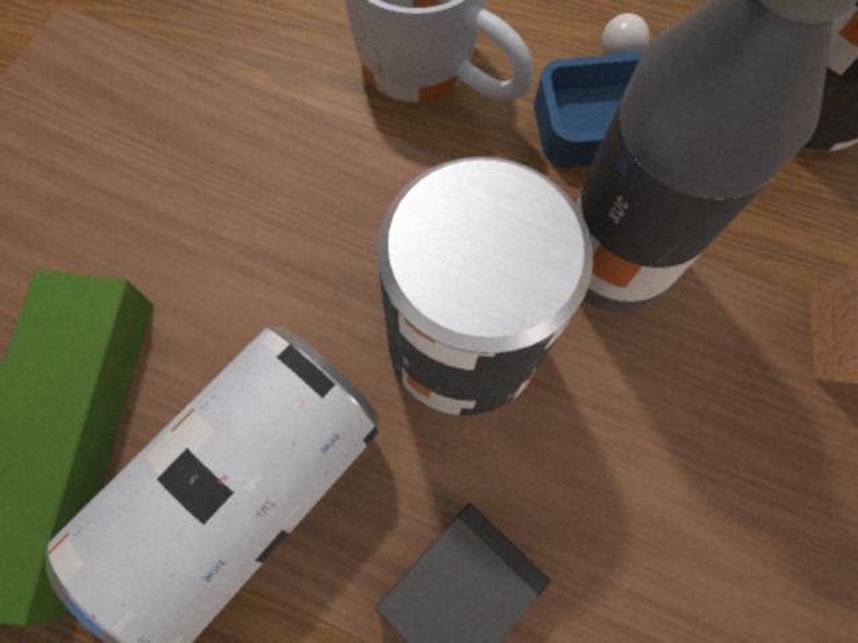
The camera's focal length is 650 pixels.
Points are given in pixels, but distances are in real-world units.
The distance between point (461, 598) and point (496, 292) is 0.131m.
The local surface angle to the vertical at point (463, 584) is 90 degrees.
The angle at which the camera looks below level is 70 degrees.
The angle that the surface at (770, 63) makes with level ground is 65 degrees.
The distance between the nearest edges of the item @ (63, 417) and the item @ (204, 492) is 0.005m.
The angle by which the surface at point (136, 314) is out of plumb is 0 degrees.
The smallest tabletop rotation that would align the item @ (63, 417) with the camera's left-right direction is 83 degrees.
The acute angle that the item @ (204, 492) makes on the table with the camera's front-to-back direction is 37 degrees.
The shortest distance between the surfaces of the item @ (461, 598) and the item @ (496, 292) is 0.040m.
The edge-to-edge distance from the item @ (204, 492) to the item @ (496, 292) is 0.021m.
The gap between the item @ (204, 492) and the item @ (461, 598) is 0.046m.
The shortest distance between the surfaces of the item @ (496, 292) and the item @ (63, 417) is 0.119m.
